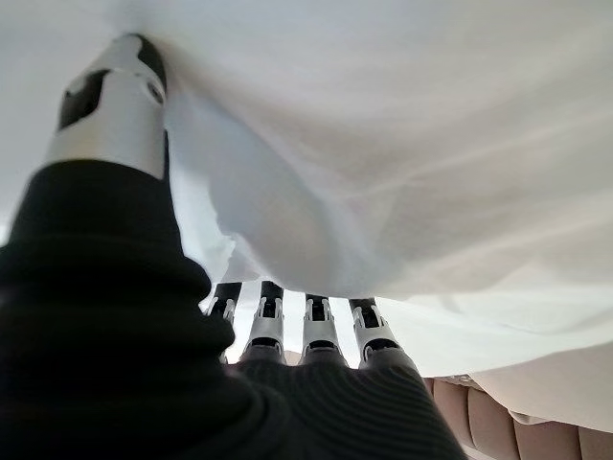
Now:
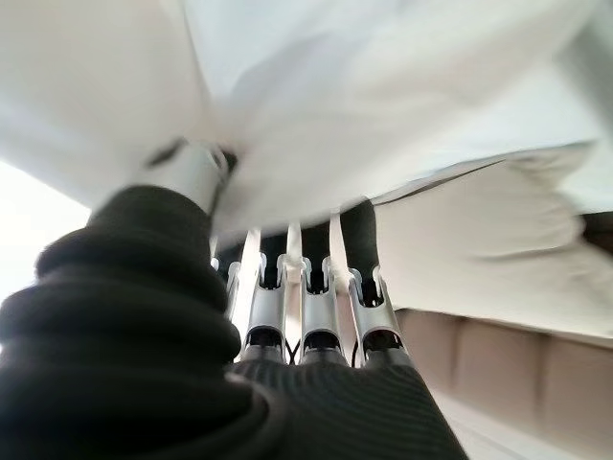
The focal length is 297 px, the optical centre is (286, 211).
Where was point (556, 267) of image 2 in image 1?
out of view
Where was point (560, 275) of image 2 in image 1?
out of view
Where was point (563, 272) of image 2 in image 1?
out of view
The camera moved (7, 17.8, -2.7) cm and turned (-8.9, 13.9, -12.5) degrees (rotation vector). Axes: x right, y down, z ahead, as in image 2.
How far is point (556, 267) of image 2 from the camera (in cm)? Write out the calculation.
In image 1: out of view, so can't triangulate
Estimated depth ≈ 48.3 cm
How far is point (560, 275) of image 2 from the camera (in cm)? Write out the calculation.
In image 1: out of view, so can't triangulate
Estimated depth ≈ 48.1 cm
